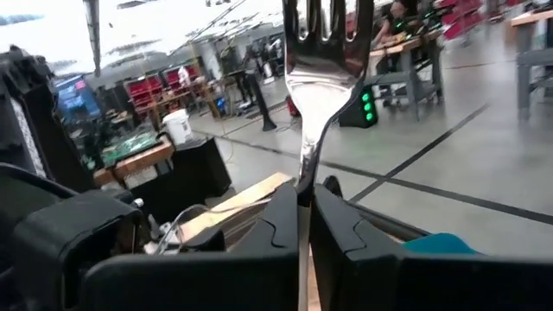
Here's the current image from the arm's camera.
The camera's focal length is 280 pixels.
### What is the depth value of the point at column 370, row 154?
About 2.61 m.

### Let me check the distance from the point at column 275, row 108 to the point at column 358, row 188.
I'd say 3.06 m.

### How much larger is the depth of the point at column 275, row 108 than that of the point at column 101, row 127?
Roughly 2.04 m farther from the camera.

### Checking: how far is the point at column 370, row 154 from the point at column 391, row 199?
They're about 0.80 m apart.

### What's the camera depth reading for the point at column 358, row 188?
That's 2.14 m.

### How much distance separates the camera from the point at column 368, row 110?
3.21 m, roughly.

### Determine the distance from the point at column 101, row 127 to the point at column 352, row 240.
~3.39 m

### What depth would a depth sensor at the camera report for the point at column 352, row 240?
I'd say 0.06 m.

